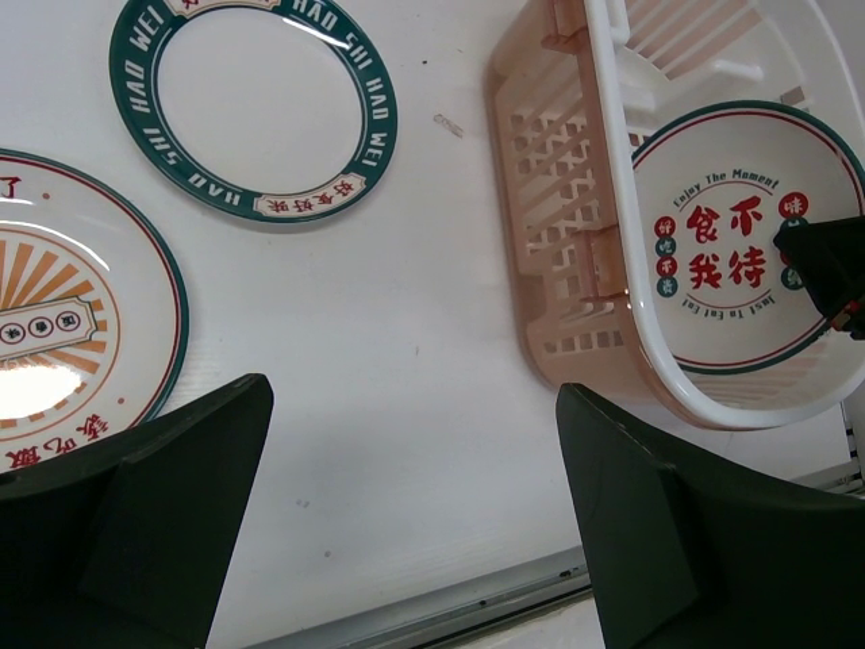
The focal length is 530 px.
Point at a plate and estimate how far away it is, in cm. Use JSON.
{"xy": [737, 172], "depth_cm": 36.0}
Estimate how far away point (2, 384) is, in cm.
29.9
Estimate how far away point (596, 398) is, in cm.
12.7
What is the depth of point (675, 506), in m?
0.077
